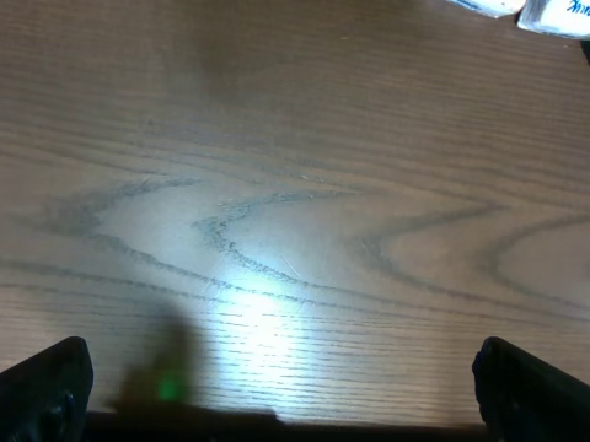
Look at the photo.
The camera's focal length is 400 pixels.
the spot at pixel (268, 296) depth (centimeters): 28.7
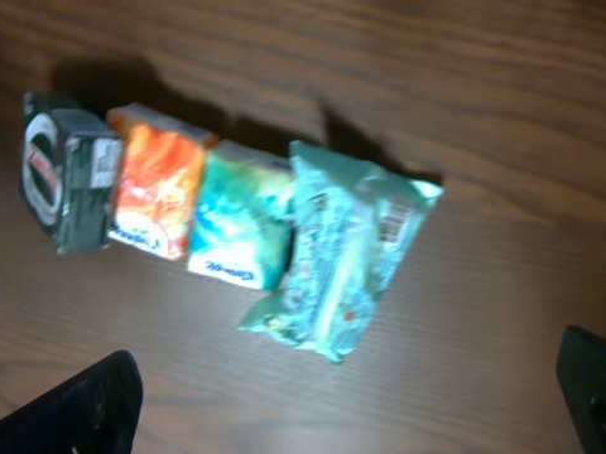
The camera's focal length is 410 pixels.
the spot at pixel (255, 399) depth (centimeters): 30.3
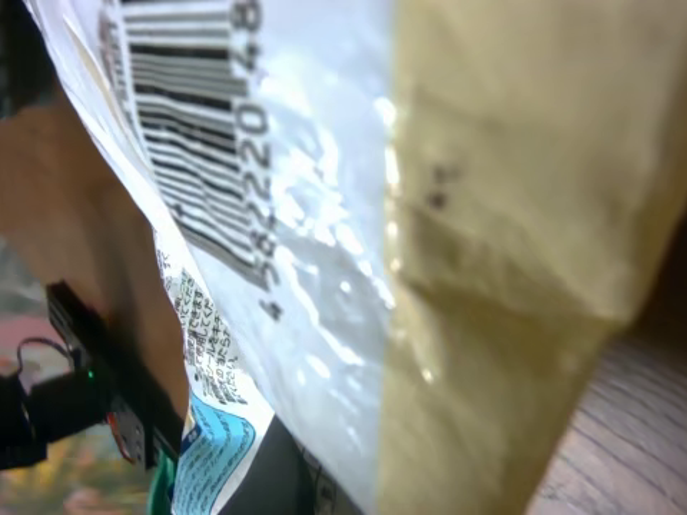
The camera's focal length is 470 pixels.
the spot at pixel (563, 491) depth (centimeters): 18.1
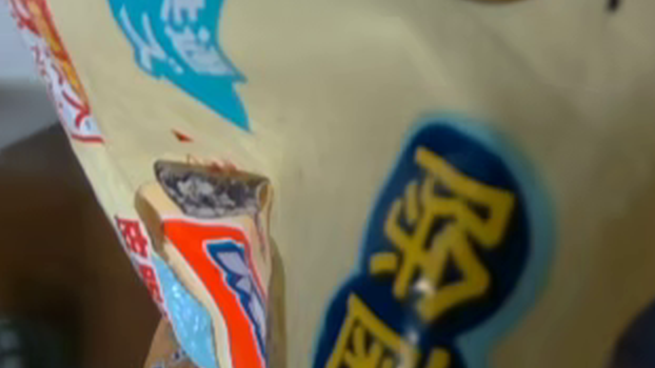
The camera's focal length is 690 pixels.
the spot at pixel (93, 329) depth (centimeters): 50.2
